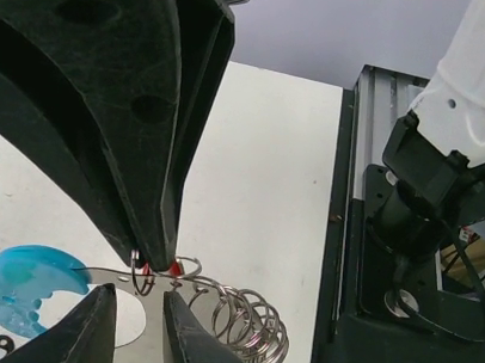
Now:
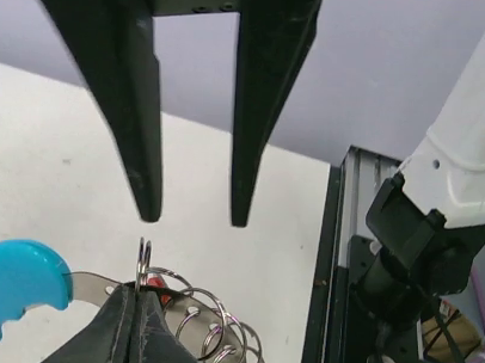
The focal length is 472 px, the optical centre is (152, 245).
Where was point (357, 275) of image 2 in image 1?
[373, 208]
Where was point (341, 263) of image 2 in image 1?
[356, 195]
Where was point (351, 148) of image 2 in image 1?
[365, 67]
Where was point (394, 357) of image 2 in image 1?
[412, 291]
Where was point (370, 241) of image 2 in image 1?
[387, 170]
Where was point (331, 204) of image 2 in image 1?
[344, 133]
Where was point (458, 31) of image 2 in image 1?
out of view
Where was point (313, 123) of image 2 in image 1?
[323, 44]
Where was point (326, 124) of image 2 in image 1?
[337, 44]
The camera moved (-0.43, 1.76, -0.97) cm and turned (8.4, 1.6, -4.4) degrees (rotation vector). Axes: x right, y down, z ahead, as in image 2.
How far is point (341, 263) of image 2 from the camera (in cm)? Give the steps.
Same point in image 1: (356, 195)
Lens distortion: small
With the camera's turn undone = (356, 195) rotated by (-8.4, -1.6, 4.4) degrees = (341, 280)
Disparity in y = 280 − 263 = 17 px
Pixels from centre = 280 − 245 = 35 px
Depth = (focal length × move down − pixels from centre × move ahead) ÷ disparity = (472 × 1.76 − 35 × (-0.97)) ÷ 17 = (830.72 − (-33.95)) ÷ 17 = 864.67 ÷ 17 = 50.9 cm
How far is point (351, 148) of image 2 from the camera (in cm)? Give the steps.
Same point in image 1: (365, 67)
Lens distortion: small
With the camera's turn undone = (365, 67) rotated by (-8.4, -1.6, 4.4) degrees = (351, 159)
Disparity in y = 159 − 148 = 11 px
Pixels from centre = 159 − 245 = -86 px
Depth = (focal length × move down − pixels from centre × move ahead) ÷ disparity = (472 × 1.76 − (-86) × (-0.97)) ÷ 11 = (830.72 − 83.42) ÷ 11 = 747.3 ÷ 11 = 67.9 cm
